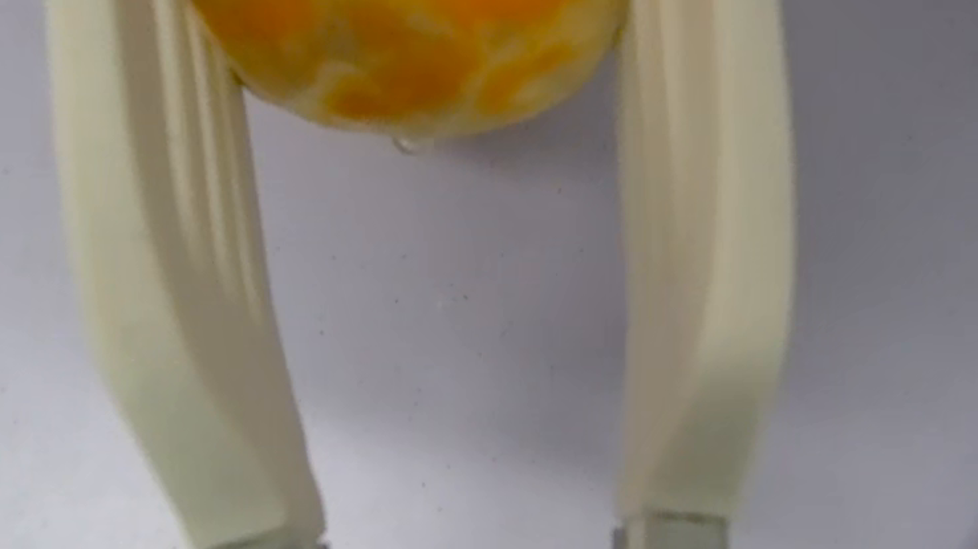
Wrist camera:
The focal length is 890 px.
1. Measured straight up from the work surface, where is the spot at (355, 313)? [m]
around 0.000 m
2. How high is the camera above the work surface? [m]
around 0.141 m
